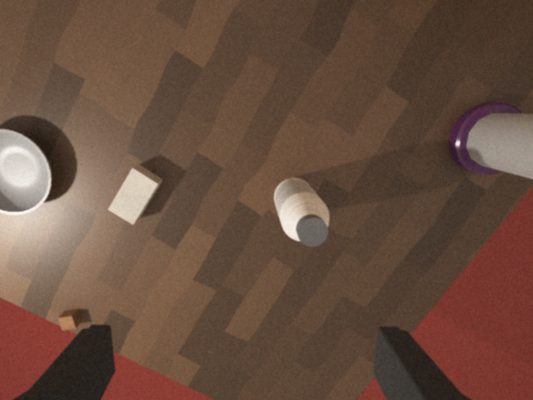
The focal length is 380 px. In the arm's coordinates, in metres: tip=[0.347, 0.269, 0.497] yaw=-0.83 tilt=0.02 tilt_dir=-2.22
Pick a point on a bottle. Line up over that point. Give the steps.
Bottle: at (301, 212)
Spot straight below the gripper: (243, 159)
Gap right in the picture ≈ 0.060 m
Gap up in the picture ≈ -0.036 m
Picture right, in the arm's axes = (cos(yaw), sin(yaw)) = (cos(-0.83), sin(-0.83)) = (0.675, -0.738)
Picture up, in the arm's axes = (-sin(yaw), cos(yaw)) = (0.738, 0.675)
Move = gap right · picture right + gap up · picture up = 0.060 · (0.675, -0.738) + (-0.036) · (0.738, 0.675) = (0.014, -0.069) m
Target = tip + move = (0.347, 0.269) + (0.014, -0.069) = (0.361, 0.200) m
Distance to move = √(0.014² + (-0.069)²) = 0.070 m
Lined up to begin with (within 0.02 m)? 0.070 ≥ 0.02, so no
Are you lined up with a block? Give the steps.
Block: at (135, 194)
Spot straight below the gripper: (243, 159)
Gap right in the picture ≈ -0.139 m
Gap up in the picture ≈ -0.041 m
Picture right, in the arm's axes = (cos(yaw), sin(yaw)) = (cos(-0.83), sin(-0.83)) = (0.675, -0.738)
Picture up, in the arm's axes = (-sin(yaw), cos(yaw)) = (0.738, 0.675)
Move = gap right · picture right + gap up · picture up = -0.139 · (0.675, -0.738) + (-0.041) · (0.738, 0.675) = (-0.124, 0.075) m
Target = tip + move = (0.347, 0.269) + (-0.124, 0.075) = (0.223, 0.344) m
Distance to move = √((-0.124)² + 0.075²) = 0.145 m
Lined up (within 0.02 m)? 0.145 ≥ 0.02, so no
